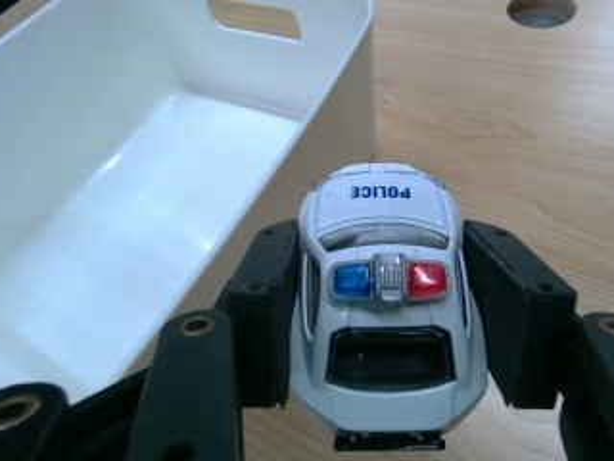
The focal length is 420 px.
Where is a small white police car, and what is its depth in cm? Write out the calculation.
Location: (388, 354)
Endpoints: (298, 299), (472, 299)
Size in the image = 472 - 298 = 174 px
Actual size ≈ 3.7 cm
Depth = focal length × actual size / size in the image = 420 × 3.7 / 174 = 8.9 cm
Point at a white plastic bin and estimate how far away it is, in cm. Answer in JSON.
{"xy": [146, 125], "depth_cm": 31.4}
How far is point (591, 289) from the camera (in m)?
0.200
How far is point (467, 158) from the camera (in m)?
0.253
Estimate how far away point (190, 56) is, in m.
0.305
